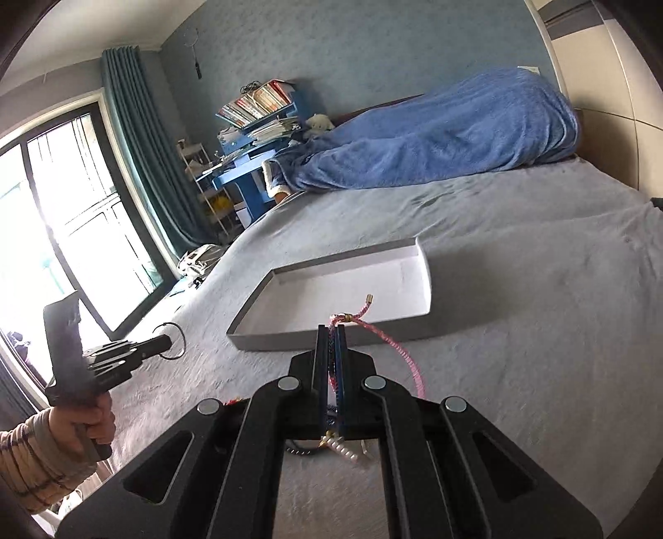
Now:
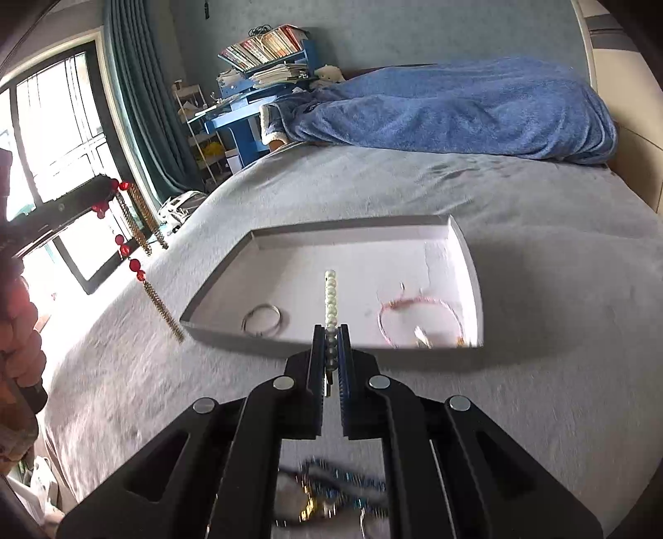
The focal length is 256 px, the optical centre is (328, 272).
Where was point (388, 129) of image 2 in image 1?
[376, 170]
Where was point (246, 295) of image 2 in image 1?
[274, 316]
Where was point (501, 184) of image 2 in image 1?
[470, 201]
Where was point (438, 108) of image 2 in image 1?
[415, 142]
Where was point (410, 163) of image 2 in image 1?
[396, 198]
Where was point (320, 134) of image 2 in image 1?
[317, 183]
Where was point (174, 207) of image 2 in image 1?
[193, 261]
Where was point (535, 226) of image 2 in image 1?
[496, 230]
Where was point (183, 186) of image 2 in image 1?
[198, 240]
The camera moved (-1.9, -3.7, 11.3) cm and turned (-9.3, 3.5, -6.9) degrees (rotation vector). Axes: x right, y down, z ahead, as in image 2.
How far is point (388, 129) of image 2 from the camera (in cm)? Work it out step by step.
Match in image 1: (376, 170)
Lens distortion: too large to triangulate
Depth by eye ≈ 76.8 cm
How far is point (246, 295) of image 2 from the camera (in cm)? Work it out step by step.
Match in image 1: (274, 316)
Lens distortion: small
Corrected for the turn = (274, 316) rotated by (9.3, -3.5, 6.9) degrees = (256, 267)
Disparity in y = 267 - 295 = -28 px
Pixels from centre = 267 - 272 = -5 px
Depth = (focal length × move down - pixels from centre × move ahead) / disparity = (256 × (-3.7) - (-5) × 11.3) / (-28) = (-947.2 - (-56.5)) / (-28) = -890.7 / (-28) = 31.8 cm
